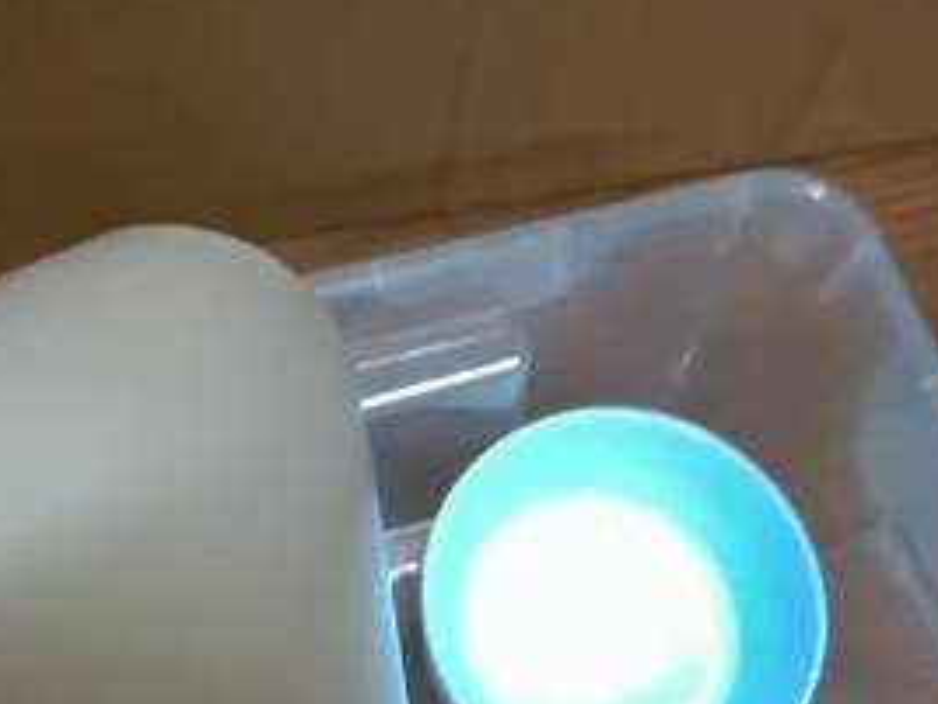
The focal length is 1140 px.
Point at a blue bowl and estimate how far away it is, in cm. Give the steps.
Position in the image: (617, 579)
Endpoints: (425, 609), (824, 609)
Apparent span = 824 − 425 = 399 px
Actual span ≈ 12.1 cm
Distance from the camera = focal length × actual span ÷ apparent span = 1140 × 12.1 ÷ 399 = 34.6 cm
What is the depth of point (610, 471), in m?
0.367
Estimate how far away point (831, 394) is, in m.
0.346
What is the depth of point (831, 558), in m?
0.370
